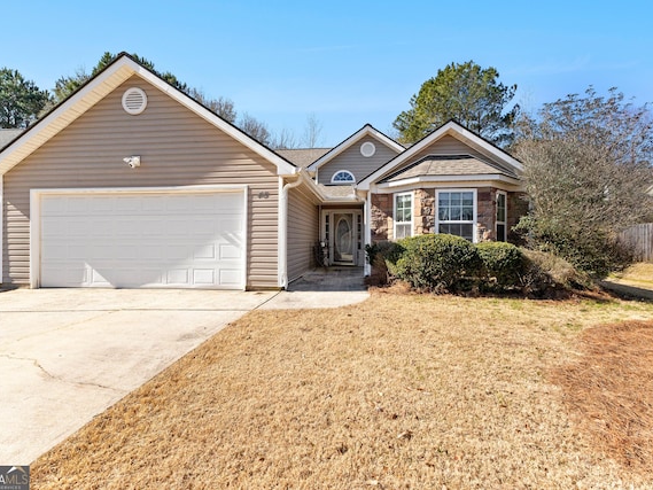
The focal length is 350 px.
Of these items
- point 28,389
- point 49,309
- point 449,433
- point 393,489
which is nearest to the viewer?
point 393,489

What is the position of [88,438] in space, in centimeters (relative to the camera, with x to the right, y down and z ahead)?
(-163, 133, 238)

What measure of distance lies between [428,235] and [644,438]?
593 cm

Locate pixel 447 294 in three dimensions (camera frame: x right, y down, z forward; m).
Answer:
(2.70, 1.11, 7.85)

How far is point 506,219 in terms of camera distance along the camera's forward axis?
9817 millimetres

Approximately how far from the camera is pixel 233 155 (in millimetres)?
8310

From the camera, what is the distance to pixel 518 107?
2313 cm

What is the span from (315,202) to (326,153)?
3997mm

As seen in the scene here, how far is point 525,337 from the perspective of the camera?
15.7 ft

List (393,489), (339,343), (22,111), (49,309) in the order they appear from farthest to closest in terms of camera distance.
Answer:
1. (22,111)
2. (49,309)
3. (339,343)
4. (393,489)

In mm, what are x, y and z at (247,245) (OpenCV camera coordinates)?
(-1893, 1, 8304)

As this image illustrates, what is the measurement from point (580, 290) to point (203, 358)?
8525mm

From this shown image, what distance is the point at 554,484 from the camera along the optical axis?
199cm

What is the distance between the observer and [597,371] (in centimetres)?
367

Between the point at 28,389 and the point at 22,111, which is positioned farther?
the point at 22,111

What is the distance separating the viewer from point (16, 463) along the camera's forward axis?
2.13 metres

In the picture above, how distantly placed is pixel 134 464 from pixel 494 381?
303cm

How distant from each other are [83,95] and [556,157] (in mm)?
11170

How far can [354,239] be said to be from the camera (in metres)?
15.1

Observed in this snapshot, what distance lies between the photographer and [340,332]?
4.95m

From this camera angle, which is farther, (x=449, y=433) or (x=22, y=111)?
(x=22, y=111)

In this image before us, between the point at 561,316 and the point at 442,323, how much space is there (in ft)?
7.98

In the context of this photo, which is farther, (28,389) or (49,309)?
(49,309)
